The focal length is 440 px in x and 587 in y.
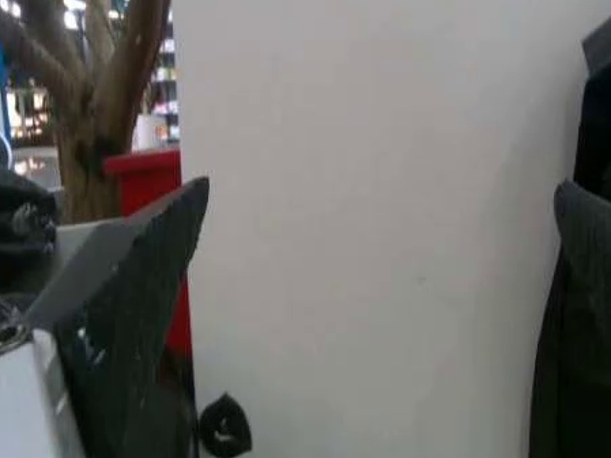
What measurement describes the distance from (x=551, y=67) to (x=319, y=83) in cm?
23.6

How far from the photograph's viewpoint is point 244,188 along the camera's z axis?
502mm

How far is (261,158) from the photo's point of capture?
19.35 inches

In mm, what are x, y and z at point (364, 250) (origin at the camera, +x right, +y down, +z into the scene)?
(66, 18, 491)

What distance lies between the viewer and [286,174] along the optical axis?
0.490 meters

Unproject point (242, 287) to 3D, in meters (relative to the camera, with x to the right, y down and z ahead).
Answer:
(-0.071, 0.051, 0.527)

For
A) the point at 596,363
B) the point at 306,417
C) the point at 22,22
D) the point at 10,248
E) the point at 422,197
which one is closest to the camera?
the point at 596,363

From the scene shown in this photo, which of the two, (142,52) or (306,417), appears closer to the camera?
(306,417)

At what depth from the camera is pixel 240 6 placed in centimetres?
46.2

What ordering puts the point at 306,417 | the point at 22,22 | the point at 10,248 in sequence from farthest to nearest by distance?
the point at 22,22 → the point at 10,248 → the point at 306,417

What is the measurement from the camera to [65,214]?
920 mm

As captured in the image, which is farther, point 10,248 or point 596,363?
point 10,248

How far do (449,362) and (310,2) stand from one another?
33.3cm

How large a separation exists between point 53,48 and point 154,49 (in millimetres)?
196

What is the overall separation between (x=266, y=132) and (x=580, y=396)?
1.220 feet

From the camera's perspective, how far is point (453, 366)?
1.632ft

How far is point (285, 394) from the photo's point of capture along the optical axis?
0.544m

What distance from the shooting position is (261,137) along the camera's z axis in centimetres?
48.7

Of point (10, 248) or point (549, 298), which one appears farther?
point (10, 248)

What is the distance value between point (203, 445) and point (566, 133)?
0.500m

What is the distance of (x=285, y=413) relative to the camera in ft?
1.802

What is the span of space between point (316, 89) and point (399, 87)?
8.7cm

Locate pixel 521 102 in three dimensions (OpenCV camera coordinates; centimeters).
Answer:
(22.0, -9.6, 42.7)
